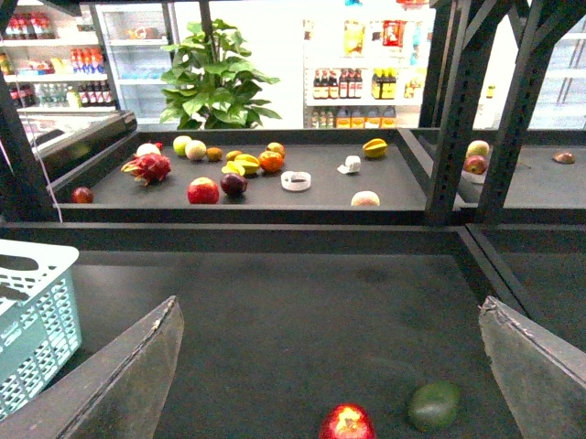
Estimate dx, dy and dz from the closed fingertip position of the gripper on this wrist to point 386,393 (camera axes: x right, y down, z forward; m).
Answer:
(0.137, 0.242, 0.464)

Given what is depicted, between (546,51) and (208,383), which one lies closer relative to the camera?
(208,383)

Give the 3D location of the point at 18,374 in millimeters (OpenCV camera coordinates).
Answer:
(-391, 215, 514)

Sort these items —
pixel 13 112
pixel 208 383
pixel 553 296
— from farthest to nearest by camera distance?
pixel 13 112 → pixel 553 296 → pixel 208 383

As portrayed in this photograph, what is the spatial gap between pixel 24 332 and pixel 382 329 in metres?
0.573

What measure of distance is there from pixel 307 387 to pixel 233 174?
762 millimetres

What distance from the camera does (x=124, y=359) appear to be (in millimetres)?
74

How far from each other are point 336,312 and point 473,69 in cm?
55.1

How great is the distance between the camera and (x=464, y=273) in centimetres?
79.4

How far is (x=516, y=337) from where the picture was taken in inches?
3.29

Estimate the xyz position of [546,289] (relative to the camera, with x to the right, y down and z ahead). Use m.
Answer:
(0.533, 0.139, 0.763)

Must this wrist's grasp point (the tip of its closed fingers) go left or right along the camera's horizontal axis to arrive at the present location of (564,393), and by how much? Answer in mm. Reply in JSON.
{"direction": "right", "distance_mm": 46}

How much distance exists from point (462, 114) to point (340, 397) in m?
0.608

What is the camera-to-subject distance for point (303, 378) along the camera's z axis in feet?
1.946

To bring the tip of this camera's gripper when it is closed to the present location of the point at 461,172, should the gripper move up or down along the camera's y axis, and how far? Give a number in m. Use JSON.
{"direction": "up", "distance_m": 0.141}

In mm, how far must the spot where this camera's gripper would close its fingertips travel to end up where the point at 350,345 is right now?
587

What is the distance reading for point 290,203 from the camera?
1.130 meters

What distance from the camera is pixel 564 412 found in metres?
0.072

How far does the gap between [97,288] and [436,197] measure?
2.629ft

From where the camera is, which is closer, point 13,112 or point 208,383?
point 208,383

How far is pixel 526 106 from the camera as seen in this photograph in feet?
2.512

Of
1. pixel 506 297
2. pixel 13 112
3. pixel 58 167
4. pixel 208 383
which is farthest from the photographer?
pixel 58 167

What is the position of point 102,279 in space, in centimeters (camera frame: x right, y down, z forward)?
(-43.4, 12.6, 82.1)

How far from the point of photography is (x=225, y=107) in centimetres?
227.3

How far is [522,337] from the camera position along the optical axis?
8.2 centimetres

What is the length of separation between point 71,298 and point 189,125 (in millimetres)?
2000
